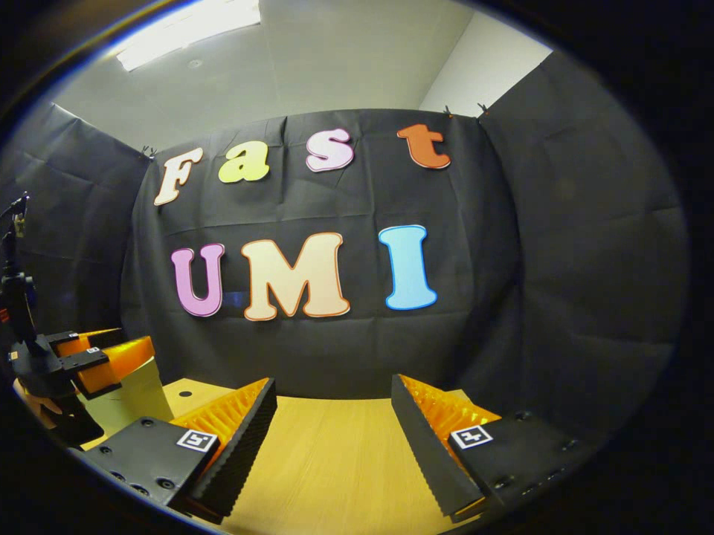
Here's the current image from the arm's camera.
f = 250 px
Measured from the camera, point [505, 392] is 67.7 cm away.
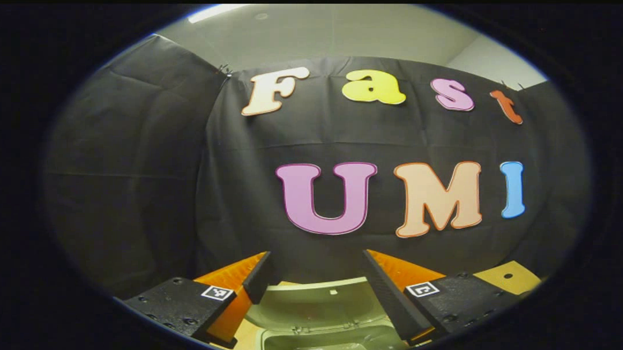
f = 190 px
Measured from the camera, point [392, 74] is 61.5 cm away.
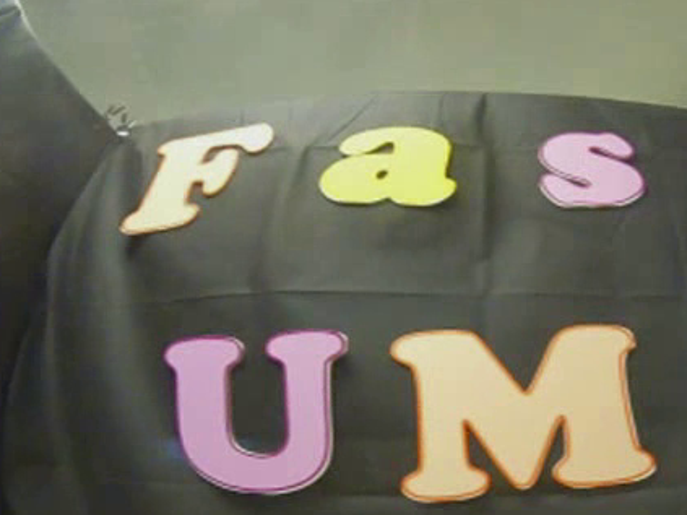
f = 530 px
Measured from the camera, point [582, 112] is 93.5 cm away.
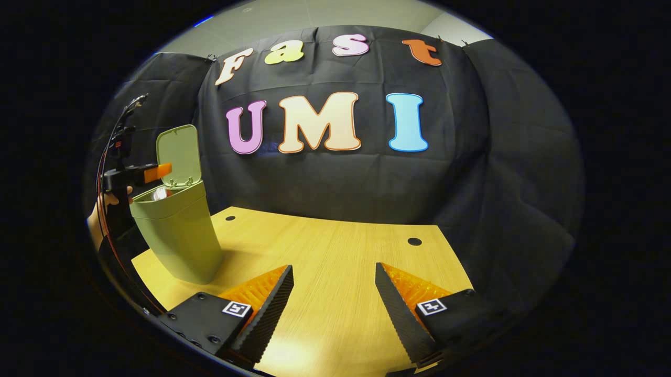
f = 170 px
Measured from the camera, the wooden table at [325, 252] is 54.3 cm away.
